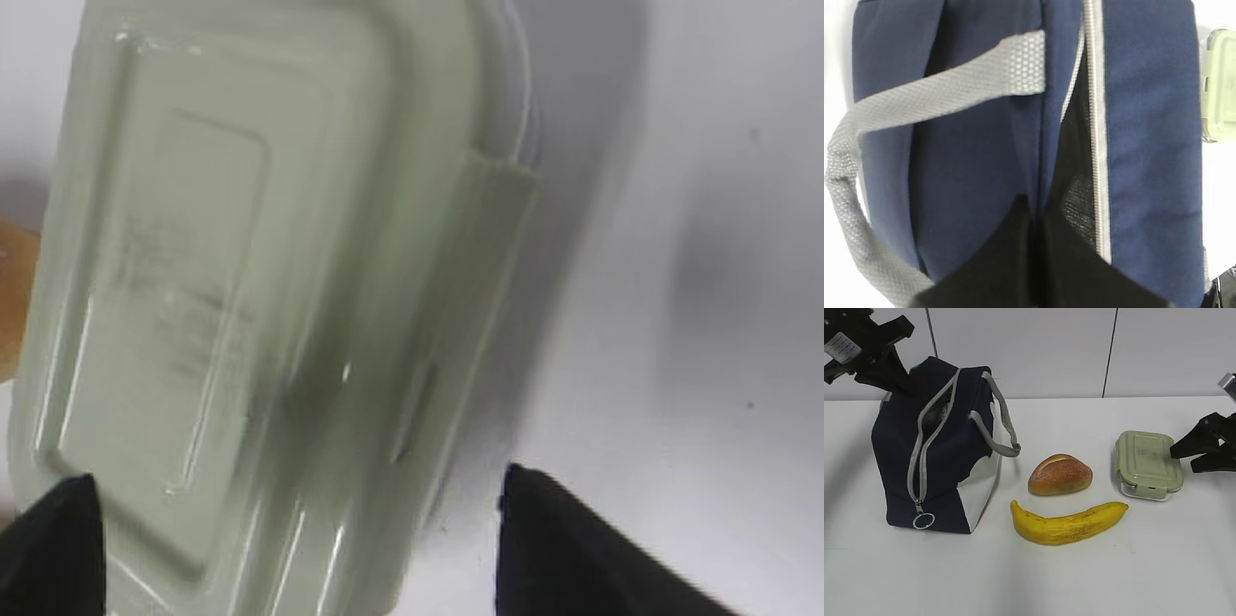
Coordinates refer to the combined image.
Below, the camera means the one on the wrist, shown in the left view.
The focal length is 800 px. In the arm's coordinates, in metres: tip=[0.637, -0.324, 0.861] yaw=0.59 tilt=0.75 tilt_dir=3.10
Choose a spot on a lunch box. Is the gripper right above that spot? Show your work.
Lunch box: at (269, 326)
Spot straight below the gripper: (387, 501)
Error right in the picture: about -0.019 m
Error up in the picture: about 0.032 m
Picture right, in the arm's axes = (cos(yaw), sin(yaw)) = (cos(0.59), sin(0.59)) = (0.831, 0.556)
Picture up, in the arm's axes = (-sin(yaw), cos(yaw)) = (-0.556, 0.831)
Move = error right * picture right + error up * picture up = -0.019 * (0.831, 0.556) + 0.032 * (-0.556, 0.831) = (-0.034, 0.016) m
New position = tip + move = (0.637, -0.324) + (-0.034, 0.016) = (0.603, -0.308) m
Length of the move = sqrt((-0.034)^2 + 0.016^2) = 0.038 m
Lined up (within 0.02 m)? 0.038 >= 0.02, so no
